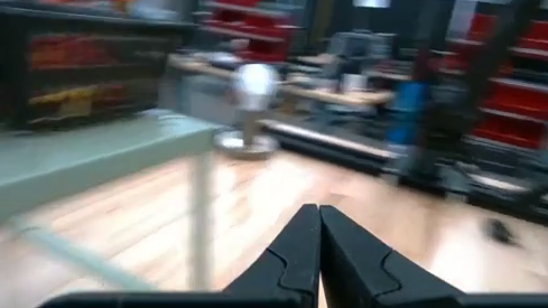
**Which is nearer in depth, the point at 461,234 or the point at 207,42?
a: the point at 461,234 b: the point at 207,42**
a

**Estimate depth: the point at 129,185.
a: 5.2 cm b: 10.8 cm c: 22.5 cm d: 47.1 cm**
d

**Any idea how far the point at 387,158 is from the point at 207,42?
a: 201.8 cm b: 435.5 cm**
b

